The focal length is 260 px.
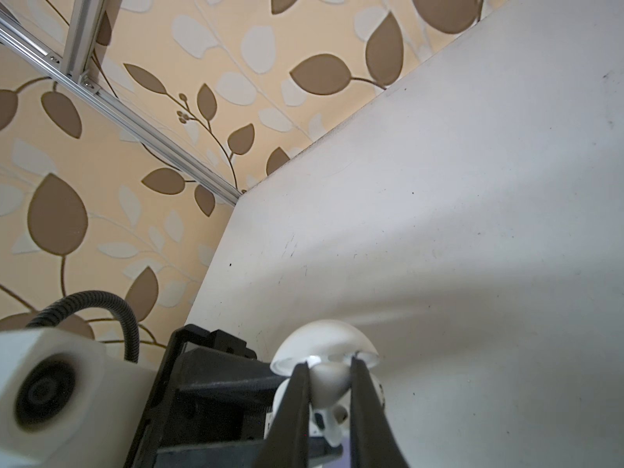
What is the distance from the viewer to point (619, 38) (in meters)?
0.20

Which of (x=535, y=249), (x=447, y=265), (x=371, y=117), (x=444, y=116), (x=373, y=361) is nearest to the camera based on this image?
(x=373, y=361)

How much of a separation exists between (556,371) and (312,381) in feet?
0.48

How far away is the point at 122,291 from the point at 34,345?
22.51 inches

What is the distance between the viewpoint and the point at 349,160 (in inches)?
16.57

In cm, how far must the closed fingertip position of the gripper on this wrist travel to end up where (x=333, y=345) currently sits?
2.2

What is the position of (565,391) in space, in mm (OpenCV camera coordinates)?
(137, 80, 134)

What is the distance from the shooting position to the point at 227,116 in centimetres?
60.7

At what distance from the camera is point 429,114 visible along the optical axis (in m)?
0.33

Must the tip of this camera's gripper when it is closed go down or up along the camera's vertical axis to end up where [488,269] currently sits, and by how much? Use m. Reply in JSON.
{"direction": "up", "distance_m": 0.023}

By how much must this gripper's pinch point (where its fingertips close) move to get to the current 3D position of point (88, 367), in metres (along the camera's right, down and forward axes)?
(-0.091, 0.000, 0.014)

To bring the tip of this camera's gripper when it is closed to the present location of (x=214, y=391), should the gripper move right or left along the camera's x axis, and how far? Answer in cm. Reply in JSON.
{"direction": "left", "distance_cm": 5.5}

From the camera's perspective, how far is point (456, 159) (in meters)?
0.26

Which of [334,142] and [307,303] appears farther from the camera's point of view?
[334,142]

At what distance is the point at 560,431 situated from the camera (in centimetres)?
13.0

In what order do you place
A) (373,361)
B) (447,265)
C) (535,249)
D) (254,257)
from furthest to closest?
1. (254,257)
2. (447,265)
3. (535,249)
4. (373,361)

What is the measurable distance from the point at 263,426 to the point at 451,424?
11.9 centimetres

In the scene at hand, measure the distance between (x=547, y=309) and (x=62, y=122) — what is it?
32.64 inches

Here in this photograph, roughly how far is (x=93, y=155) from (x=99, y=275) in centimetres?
24.8

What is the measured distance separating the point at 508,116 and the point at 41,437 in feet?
1.19

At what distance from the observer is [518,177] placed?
20.8 centimetres

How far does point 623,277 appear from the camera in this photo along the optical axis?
0.14m

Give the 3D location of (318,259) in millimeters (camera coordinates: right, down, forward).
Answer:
(11, 31, 350)

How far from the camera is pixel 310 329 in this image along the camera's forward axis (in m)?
0.12

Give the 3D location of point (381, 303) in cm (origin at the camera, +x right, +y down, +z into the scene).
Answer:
(6.7, 6.1, 24.5)

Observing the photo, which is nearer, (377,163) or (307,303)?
(307,303)
